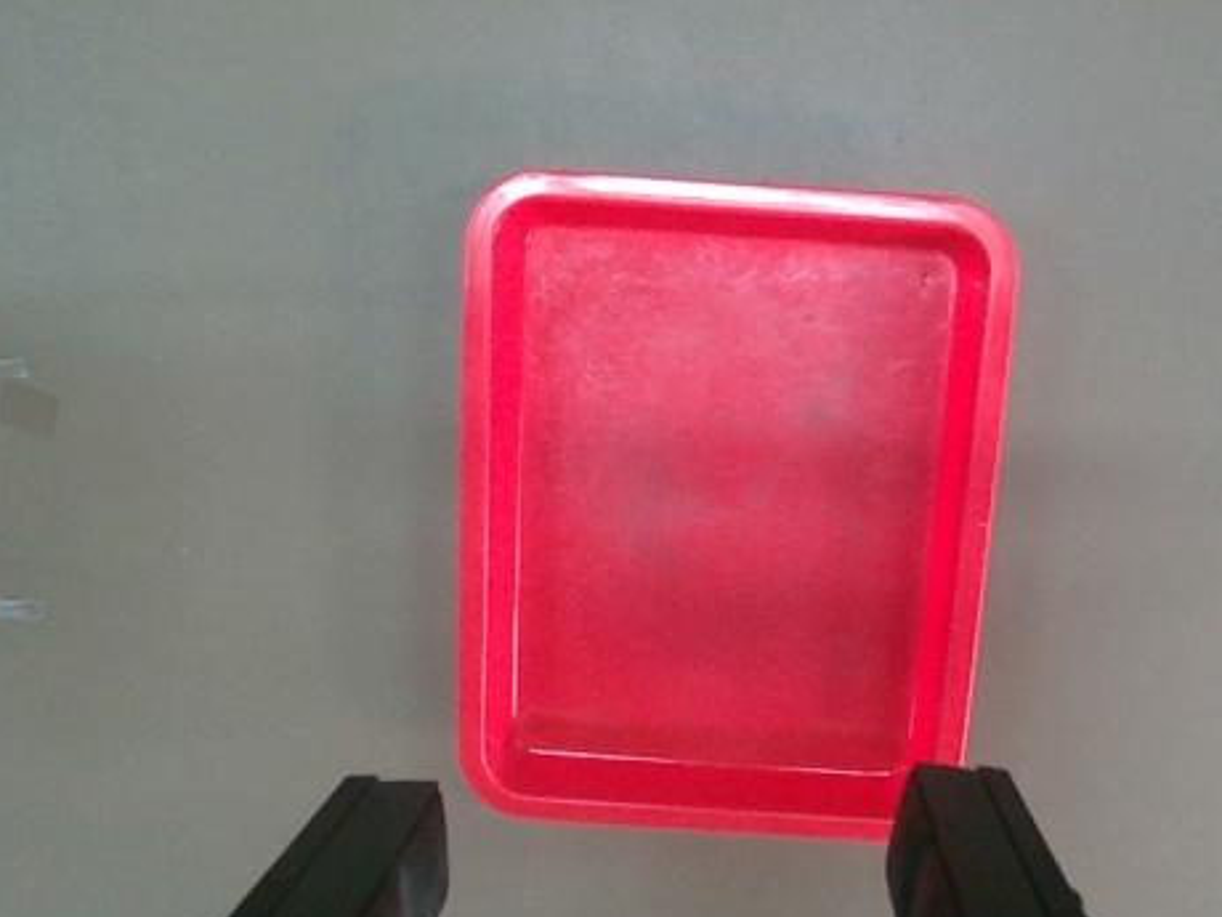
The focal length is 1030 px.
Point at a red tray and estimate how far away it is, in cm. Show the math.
Pixel: (739, 389)
Edges: (706, 829), (747, 187)
Size in pixels = √((747 - 706)² + (829 - 187)²) = 643 px
True size ≈ 32.9 cm
Depth = focal length × true size / size in pixels = 1030 × 32.9 / 643 = 52.7 cm
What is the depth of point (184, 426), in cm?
53.8
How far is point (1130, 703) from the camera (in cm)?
55.7
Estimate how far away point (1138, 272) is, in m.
0.52
